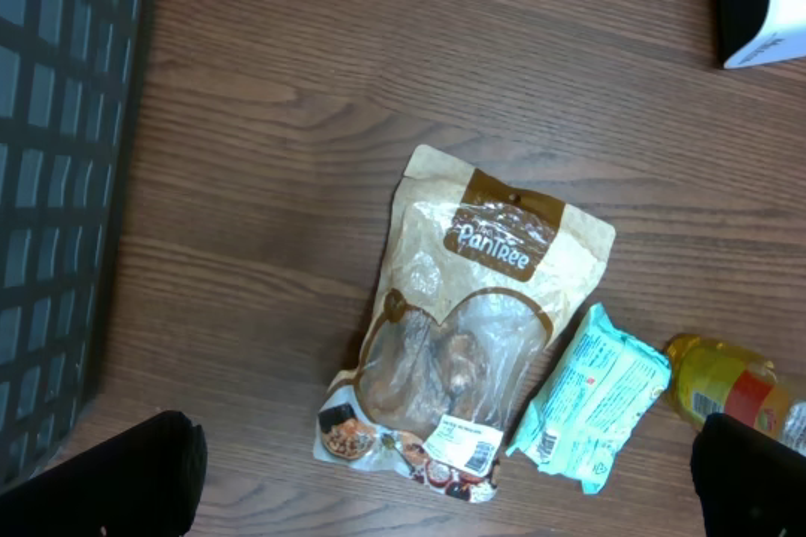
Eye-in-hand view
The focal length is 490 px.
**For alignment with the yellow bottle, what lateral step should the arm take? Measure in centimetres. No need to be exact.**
19 cm right, approximately.

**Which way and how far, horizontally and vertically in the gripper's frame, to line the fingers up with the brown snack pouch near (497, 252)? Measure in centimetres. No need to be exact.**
You'd move 5 cm right and 7 cm down.

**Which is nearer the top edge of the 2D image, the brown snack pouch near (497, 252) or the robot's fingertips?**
The brown snack pouch near (497, 252) is nearer the top of the 2D image than the robot's fingertips.

